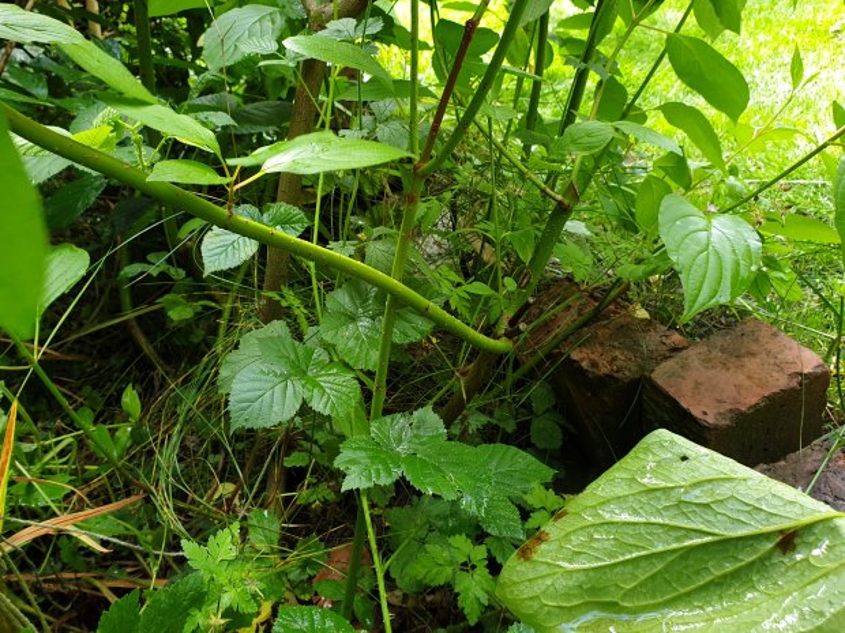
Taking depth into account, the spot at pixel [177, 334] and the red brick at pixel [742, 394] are 54.5 cm apart.
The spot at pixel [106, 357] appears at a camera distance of 108.5 cm.
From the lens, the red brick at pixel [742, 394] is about 84.0 cm away.
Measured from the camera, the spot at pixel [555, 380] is 93.8 cm away.
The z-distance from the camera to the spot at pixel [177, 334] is 105.5 cm.
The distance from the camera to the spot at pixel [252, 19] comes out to 83.0 cm.
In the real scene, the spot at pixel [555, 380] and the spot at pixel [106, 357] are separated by 46.8 cm, point to point.
